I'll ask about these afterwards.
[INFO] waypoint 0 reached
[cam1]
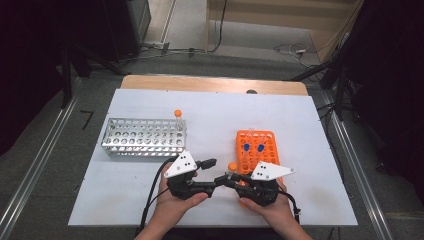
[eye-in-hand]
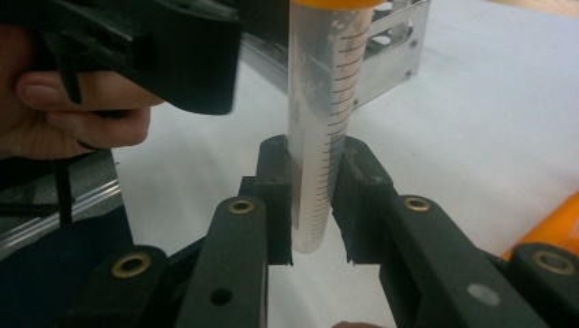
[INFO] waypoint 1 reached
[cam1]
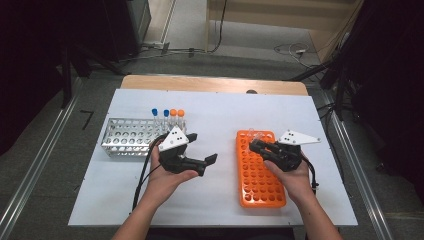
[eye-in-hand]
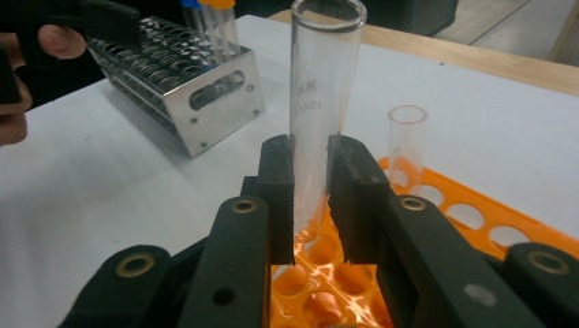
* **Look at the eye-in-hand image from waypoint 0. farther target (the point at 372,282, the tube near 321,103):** point at 372,282
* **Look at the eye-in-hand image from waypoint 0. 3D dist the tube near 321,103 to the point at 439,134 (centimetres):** 21.1
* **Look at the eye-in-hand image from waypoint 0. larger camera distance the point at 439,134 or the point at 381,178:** point at 439,134
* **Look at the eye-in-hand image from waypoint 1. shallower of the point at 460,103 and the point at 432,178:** point at 432,178
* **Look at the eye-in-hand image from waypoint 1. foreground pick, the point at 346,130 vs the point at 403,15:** point at 346,130
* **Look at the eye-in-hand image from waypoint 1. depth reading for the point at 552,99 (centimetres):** 28.7
